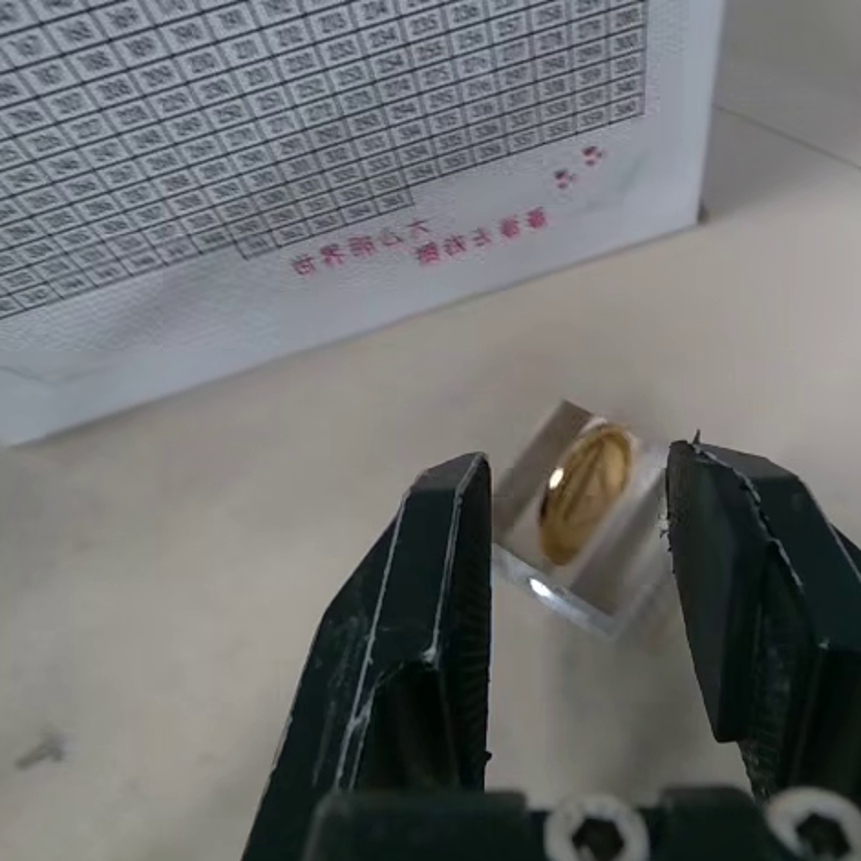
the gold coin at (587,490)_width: 12 millimeters
